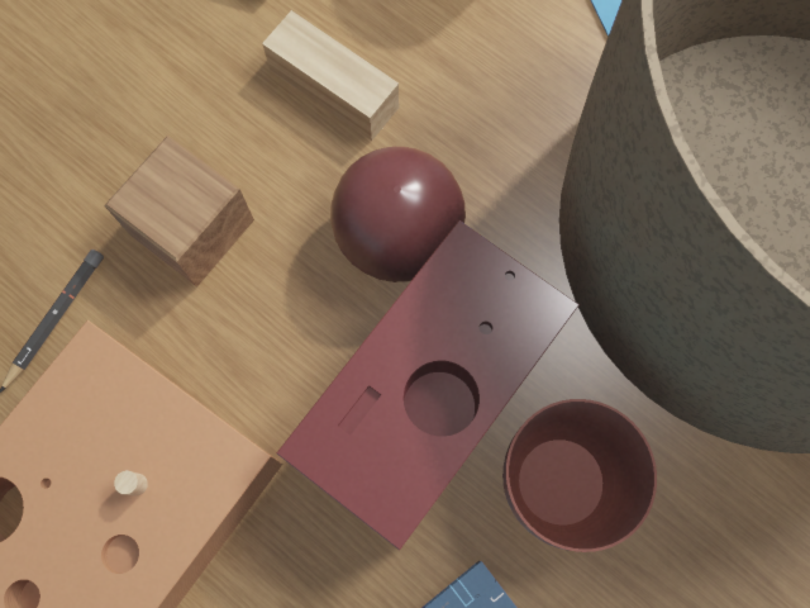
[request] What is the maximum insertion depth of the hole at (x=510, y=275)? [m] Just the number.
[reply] 0.004
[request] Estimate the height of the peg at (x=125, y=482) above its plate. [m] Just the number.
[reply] 0.016
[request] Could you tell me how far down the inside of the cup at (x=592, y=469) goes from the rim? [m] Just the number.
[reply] 0.054
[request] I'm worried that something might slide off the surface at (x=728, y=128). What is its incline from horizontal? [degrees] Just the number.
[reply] 0
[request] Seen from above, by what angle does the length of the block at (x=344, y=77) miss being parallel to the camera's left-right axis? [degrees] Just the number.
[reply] 37
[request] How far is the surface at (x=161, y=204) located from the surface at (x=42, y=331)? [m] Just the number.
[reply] 0.094
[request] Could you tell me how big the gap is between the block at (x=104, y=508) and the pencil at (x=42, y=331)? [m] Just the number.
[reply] 0.025
